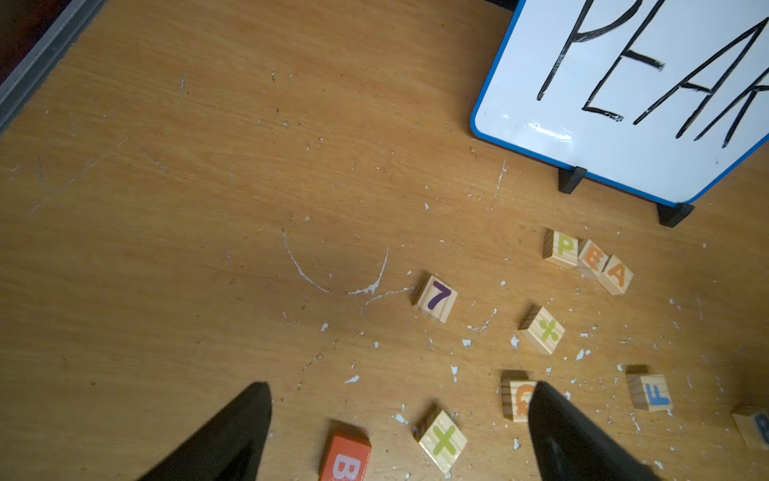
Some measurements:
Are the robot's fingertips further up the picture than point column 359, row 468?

yes

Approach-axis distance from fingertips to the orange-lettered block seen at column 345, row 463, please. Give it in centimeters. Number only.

4

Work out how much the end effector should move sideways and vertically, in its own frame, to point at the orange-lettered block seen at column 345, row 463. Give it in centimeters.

3 left / 13 down

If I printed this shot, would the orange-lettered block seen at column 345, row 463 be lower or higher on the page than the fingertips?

lower

